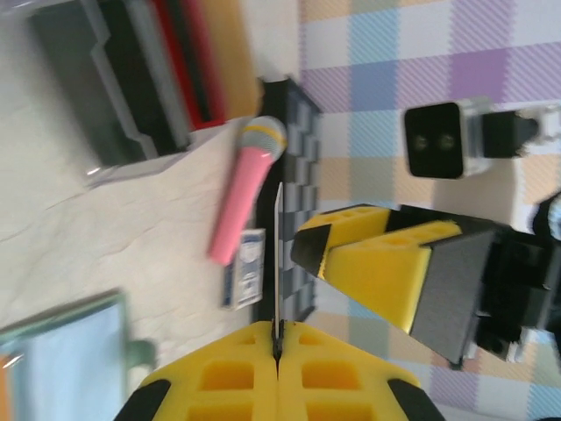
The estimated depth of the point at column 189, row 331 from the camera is 0.335 metres.
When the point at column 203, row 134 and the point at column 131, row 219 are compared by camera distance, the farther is the point at column 203, row 134.
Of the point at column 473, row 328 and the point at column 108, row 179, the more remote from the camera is the point at column 108, row 179.
